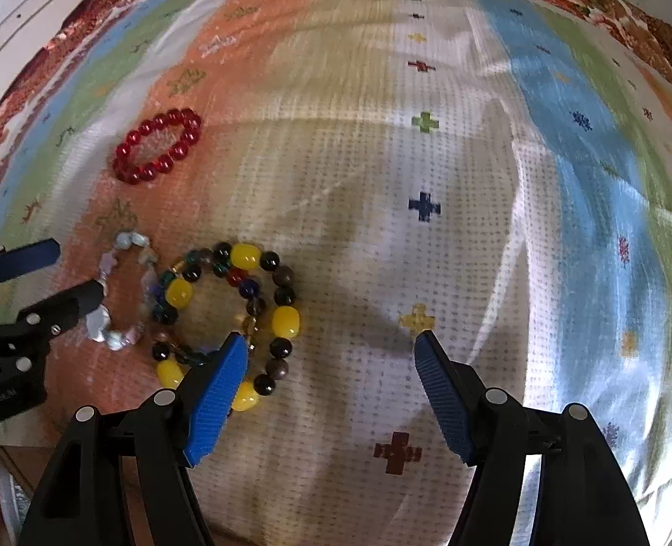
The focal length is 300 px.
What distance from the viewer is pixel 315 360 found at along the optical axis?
12.5cm

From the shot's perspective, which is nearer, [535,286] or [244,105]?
[535,286]

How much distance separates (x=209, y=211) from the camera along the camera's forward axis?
15.2cm

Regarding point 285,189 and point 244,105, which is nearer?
point 285,189

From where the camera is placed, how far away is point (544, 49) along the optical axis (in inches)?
7.56

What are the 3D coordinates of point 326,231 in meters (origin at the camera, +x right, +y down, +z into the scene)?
(-0.004, -0.019, 0.141)

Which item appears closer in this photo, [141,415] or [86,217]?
[141,415]

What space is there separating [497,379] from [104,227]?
24.1cm

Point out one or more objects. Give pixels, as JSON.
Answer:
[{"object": "pastel bracelet", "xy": [124, 286]}]

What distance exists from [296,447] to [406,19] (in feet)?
1.094

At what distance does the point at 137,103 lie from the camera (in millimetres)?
193

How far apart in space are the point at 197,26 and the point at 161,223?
0.271 meters

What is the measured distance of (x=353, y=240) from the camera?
138mm

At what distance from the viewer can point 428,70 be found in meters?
0.171

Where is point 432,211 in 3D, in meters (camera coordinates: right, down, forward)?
(0.047, -0.030, 0.139)

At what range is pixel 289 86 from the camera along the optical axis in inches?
6.89

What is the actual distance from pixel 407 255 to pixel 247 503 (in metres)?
0.139

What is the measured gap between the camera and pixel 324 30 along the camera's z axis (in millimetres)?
198
